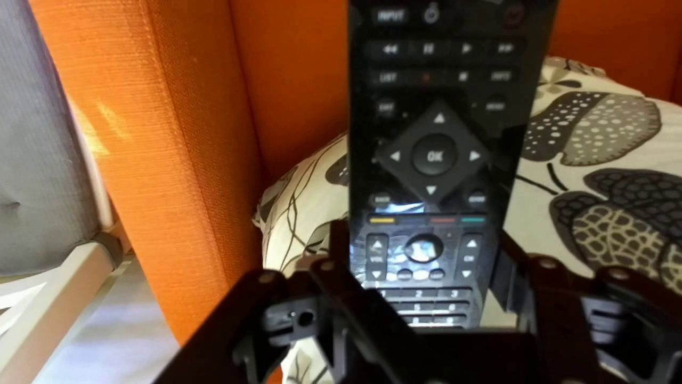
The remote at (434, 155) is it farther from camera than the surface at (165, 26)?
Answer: No
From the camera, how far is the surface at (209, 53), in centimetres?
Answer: About 37.3 cm.
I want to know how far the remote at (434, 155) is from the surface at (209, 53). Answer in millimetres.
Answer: Approximately 320 mm.
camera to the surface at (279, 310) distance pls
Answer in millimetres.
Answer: Maybe 110 mm.
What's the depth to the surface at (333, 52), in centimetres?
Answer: The depth is 46.3 cm.
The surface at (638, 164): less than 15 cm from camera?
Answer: No
